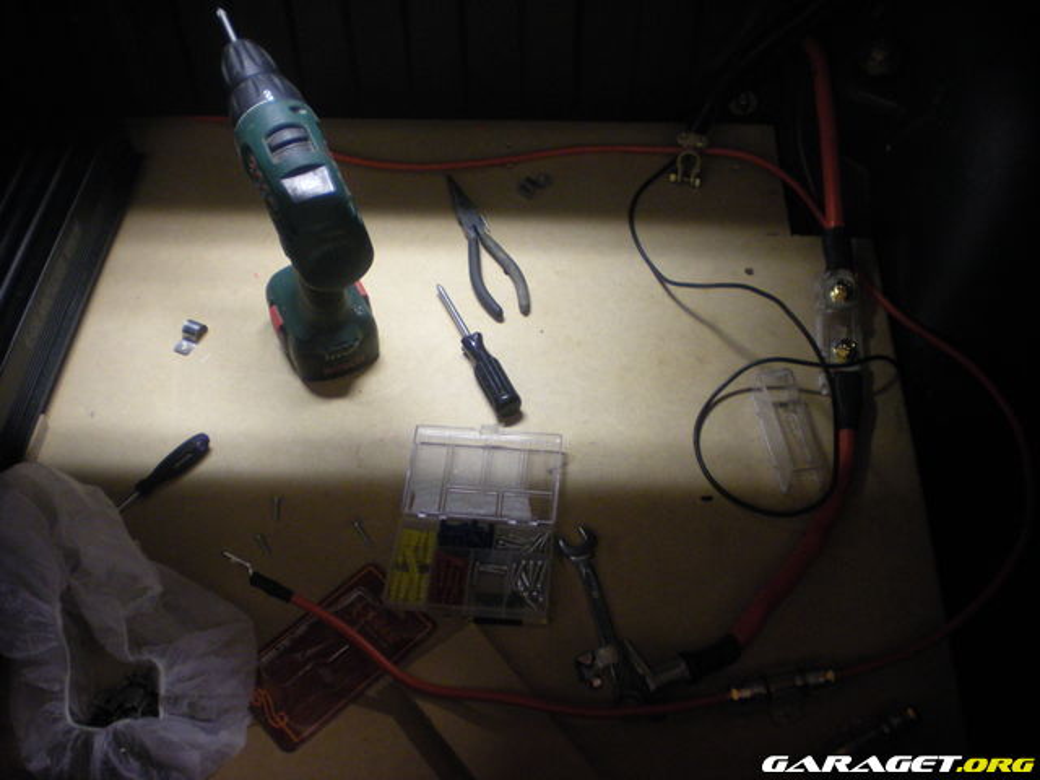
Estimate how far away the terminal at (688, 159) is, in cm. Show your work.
Edges: (695, 131), (684, 184)
Actual size across the view ≈ 5.3 cm
Size in pixels = √((695 - 684)² + (184 - 131)²) = 54 px
Focal length ≈ 1140 px
Distance from the camera = focal length · actual size / size in pixels = 1140 · 5.3 / 54 = 111.9 cm
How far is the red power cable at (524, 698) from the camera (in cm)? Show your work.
Edges: (291, 604), (725, 702)
Actual size across the view ≈ 30.4 cm
Size in pixels = √((725 - 291)² + (702 - 604)²) = 445 px
Distance from the camera = focal length · actual size / size in pixels = 1140 · 30.4 / 445 = 77.9 cm
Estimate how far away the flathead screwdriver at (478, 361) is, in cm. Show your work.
Edges: (437, 285), (516, 420)
Actual size across the view ≈ 13.3 cm
Size in pixels = √((516 - 437)² + (420 - 285)²) = 156 px
Distance from the camera = focal length · actual size / size in pixels = 1140 · 13.3 / 156 = 97.2 cm
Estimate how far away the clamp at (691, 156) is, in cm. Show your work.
Edges: (695, 132), (684, 184)
Actual size across the view ≈ 5.3 cm
Size in pixels = √((695 - 684)² + (184 - 132)²) = 53 px
Distance from the camera = focal length · actual size / size in pixels = 1140 · 5.3 / 53 = 114.0 cm
